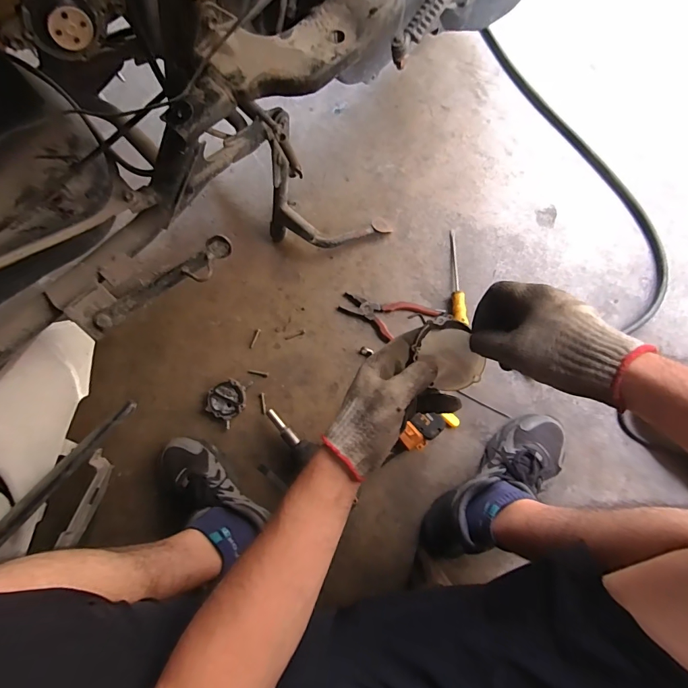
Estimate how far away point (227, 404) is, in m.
0.674
